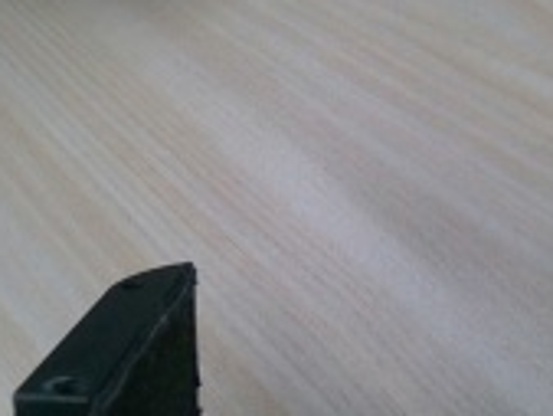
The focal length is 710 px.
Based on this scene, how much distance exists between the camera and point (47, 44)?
0.642ft

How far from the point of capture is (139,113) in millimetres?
176

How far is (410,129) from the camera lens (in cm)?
16.1

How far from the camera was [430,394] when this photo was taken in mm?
126

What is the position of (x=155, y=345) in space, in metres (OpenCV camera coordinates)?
(-0.013, 0.015, 0.078)

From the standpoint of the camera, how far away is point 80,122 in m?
0.177

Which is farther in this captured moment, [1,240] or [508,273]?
[1,240]

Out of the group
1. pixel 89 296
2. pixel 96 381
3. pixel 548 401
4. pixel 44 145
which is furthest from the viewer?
pixel 44 145

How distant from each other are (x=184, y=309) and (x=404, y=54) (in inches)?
4.23

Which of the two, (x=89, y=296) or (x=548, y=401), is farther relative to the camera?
(x=89, y=296)

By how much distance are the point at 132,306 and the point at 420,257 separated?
7.4 cm

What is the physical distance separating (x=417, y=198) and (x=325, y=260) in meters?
0.024

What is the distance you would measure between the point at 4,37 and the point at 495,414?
0.158 metres

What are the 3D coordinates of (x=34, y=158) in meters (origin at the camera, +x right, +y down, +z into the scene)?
(-0.056, -0.011, 0.173)

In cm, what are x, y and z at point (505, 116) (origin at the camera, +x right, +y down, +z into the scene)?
(5.2, -2.1, 15.9)

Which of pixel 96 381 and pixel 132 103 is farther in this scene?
pixel 132 103

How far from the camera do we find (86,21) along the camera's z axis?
0.652ft

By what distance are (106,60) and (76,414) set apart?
0.139m

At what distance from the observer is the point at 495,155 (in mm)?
154

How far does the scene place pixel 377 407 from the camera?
126 millimetres

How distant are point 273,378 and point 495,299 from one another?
0.045m

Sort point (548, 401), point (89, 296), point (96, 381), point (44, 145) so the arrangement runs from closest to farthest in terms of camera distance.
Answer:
1. point (96, 381)
2. point (548, 401)
3. point (89, 296)
4. point (44, 145)

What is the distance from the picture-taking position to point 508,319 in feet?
0.431
